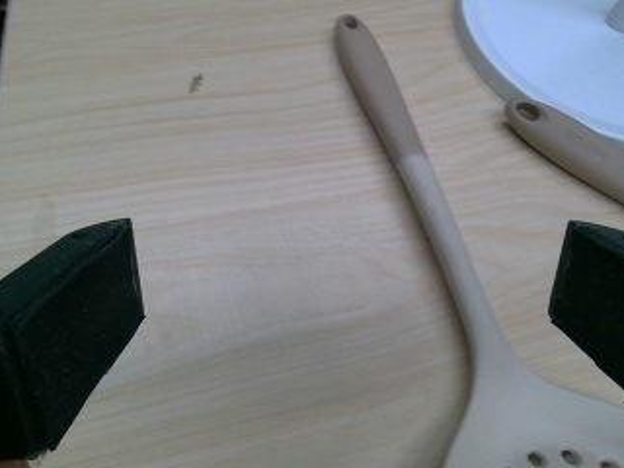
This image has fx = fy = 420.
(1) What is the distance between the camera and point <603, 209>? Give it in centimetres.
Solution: Around 22 centimetres.
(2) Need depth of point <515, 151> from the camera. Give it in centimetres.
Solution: Around 24 centimetres.
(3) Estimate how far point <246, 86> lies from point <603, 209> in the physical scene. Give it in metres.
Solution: Around 0.21 metres.
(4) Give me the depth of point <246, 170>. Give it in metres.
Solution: Around 0.22 metres.
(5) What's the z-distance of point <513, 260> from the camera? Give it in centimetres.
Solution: Around 21 centimetres.
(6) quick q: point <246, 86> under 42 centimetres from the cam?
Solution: Yep.
